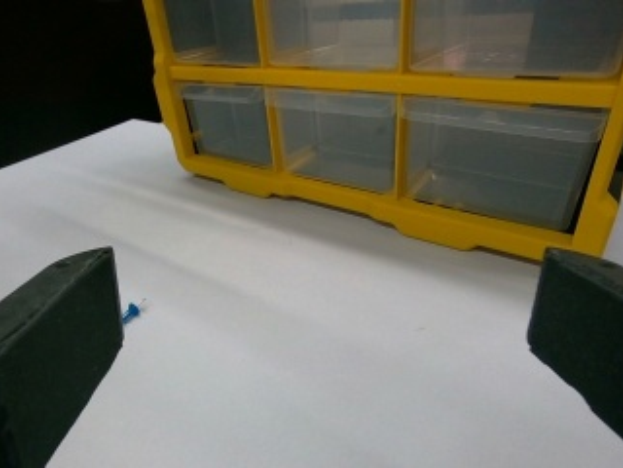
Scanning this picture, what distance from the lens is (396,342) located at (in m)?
0.245

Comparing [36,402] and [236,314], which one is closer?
[36,402]

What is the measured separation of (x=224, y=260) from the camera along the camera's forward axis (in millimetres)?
327

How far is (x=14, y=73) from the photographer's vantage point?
0.861 meters

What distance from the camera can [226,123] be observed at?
41.4cm

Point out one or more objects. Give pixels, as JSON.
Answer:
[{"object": "blue pin", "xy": [131, 314]}]

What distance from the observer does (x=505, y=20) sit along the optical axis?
243mm

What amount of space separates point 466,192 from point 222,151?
0.246 metres

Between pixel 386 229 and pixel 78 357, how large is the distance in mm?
291

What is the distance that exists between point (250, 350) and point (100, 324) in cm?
17.4

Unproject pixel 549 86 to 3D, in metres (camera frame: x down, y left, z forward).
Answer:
(-0.081, -0.131, 0.241)

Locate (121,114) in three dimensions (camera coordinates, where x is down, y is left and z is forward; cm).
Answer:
(-31.0, 49.2, 106.4)

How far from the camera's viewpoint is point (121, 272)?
32.5 centimetres

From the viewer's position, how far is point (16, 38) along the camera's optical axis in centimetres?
84.5

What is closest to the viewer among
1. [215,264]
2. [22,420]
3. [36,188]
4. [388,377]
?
[22,420]

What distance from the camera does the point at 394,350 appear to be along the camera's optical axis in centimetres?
24.1

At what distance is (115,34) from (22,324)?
1139mm
